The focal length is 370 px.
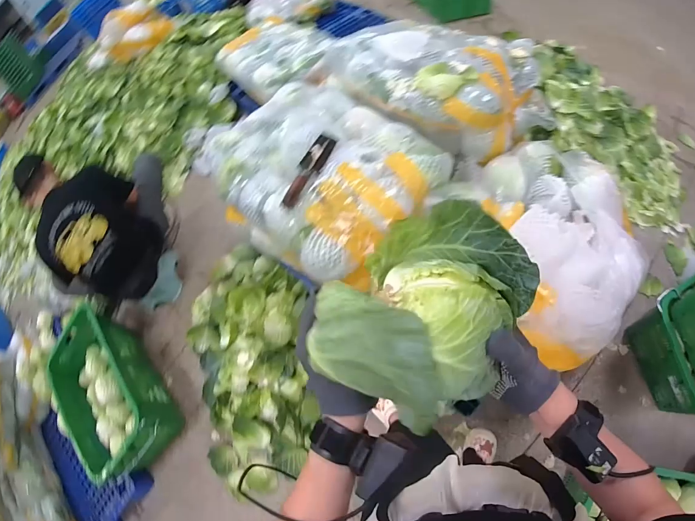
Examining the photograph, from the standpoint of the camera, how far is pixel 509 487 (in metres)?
0.35

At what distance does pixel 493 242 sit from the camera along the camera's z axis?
0.32m

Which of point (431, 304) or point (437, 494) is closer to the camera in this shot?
point (431, 304)

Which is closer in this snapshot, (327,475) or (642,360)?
(327,475)

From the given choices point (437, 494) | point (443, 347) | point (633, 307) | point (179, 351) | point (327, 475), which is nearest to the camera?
point (443, 347)

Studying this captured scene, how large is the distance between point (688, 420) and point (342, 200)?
5.230 ft

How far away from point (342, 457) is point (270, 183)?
0.79 meters

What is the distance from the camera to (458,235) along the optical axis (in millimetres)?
337

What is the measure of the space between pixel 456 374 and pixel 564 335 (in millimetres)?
621

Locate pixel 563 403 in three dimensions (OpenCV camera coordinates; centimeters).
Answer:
(20.6, 13.7, 29.7)

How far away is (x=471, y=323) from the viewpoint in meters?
0.27

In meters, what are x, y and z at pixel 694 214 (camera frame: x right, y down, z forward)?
(1.756, -0.300, 1.298)

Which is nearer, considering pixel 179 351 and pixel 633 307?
pixel 633 307

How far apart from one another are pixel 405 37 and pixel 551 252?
33.17 inches

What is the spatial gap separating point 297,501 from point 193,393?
138.5cm

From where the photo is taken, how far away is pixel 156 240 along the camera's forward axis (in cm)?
141.9

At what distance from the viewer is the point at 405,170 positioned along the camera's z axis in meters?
0.90

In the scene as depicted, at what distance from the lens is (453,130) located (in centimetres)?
100.7

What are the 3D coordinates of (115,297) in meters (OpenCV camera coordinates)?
(-1.099, 0.140, 1.507)

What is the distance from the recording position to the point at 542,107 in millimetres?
1107

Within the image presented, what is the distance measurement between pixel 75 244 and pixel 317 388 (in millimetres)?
1306

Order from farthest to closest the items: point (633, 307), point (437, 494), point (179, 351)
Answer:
1. point (179, 351)
2. point (633, 307)
3. point (437, 494)

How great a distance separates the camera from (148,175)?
142.2cm
